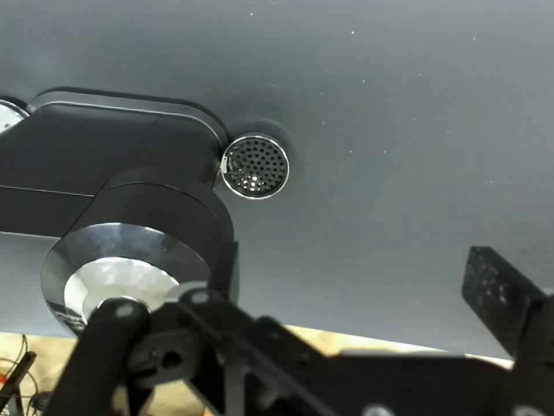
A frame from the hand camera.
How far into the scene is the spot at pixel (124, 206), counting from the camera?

Approximately 12 inches.

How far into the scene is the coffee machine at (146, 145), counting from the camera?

Approximately 18 inches.

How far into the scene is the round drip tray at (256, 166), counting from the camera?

Approximately 22 inches.

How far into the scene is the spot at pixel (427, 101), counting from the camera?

Approximately 21 inches.

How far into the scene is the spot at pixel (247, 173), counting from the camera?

Approximately 22 inches.

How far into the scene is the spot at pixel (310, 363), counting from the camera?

Approximately 3 inches.

